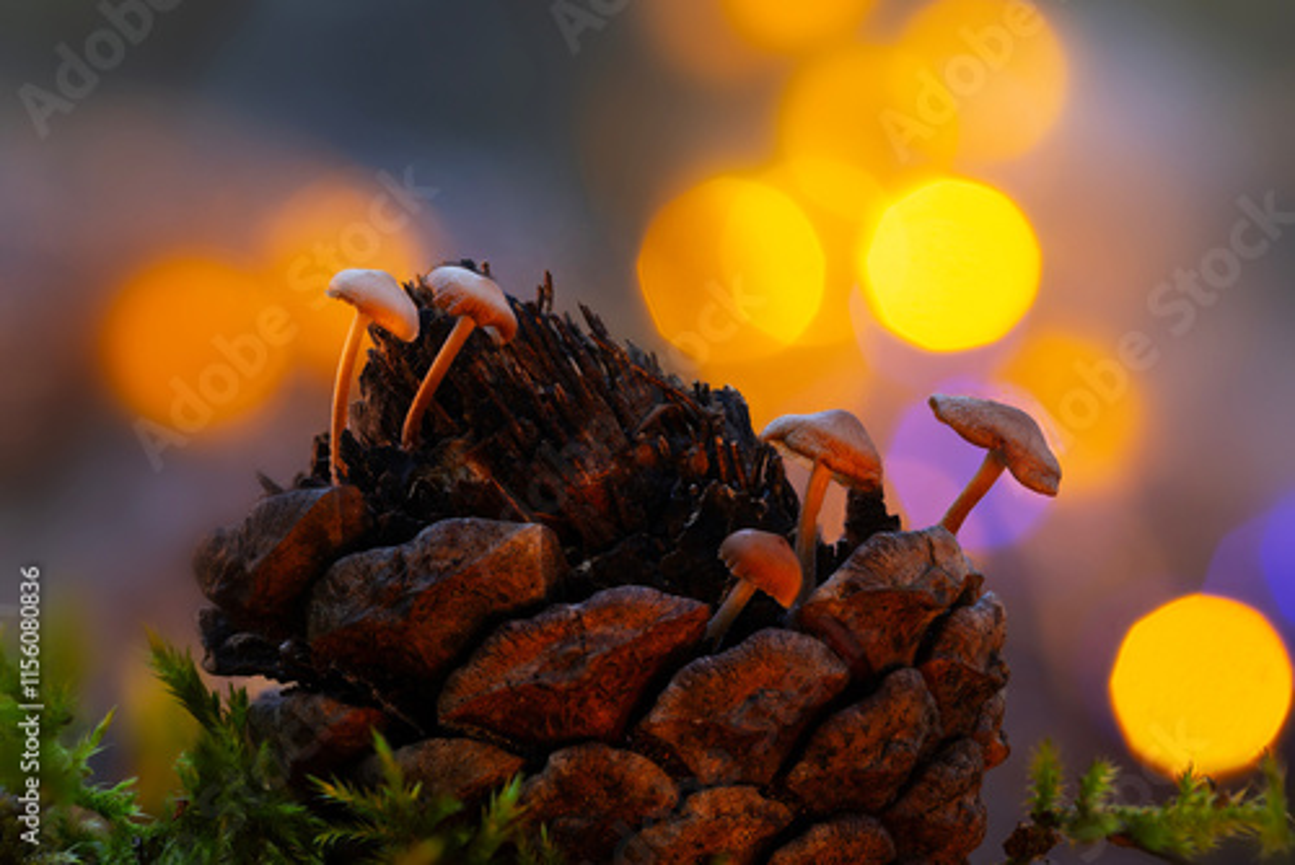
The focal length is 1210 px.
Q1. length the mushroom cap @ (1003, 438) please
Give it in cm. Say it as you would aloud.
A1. One centimetre

